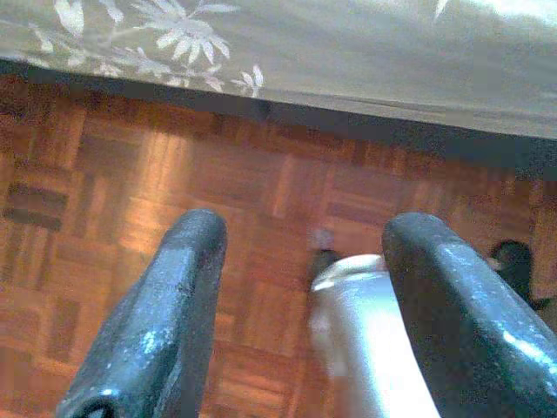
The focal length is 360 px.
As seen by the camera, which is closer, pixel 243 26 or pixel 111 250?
pixel 243 26

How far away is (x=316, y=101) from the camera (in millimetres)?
441

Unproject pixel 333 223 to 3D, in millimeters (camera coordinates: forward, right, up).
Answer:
(675, 104, -28)

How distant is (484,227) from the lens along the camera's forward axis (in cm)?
65.3

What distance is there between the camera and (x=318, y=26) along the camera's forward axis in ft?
1.044

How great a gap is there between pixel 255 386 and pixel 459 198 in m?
0.532

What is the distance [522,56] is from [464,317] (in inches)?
12.48

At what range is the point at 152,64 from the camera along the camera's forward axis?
44.3cm

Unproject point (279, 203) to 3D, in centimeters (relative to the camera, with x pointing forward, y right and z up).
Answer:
(68.1, 0.1, 1.1)

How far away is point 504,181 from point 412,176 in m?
0.167

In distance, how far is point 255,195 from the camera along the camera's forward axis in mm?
684

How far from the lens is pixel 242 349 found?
0.692 m

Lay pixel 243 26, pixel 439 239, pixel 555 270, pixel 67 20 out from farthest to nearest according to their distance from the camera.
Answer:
pixel 555 270 > pixel 67 20 > pixel 243 26 > pixel 439 239

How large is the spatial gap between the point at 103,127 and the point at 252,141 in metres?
0.302

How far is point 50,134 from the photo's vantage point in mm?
716

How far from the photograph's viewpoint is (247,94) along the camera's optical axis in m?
0.466

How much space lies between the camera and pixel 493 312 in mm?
60

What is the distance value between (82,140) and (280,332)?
549mm

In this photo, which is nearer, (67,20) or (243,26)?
(243,26)

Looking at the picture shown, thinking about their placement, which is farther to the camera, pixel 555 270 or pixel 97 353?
pixel 555 270

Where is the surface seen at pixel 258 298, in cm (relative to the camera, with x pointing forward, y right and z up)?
(68.7, -3.9, -17.3)

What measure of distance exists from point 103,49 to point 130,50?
0.144 feet

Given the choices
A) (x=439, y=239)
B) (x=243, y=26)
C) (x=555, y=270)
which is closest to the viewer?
(x=439, y=239)
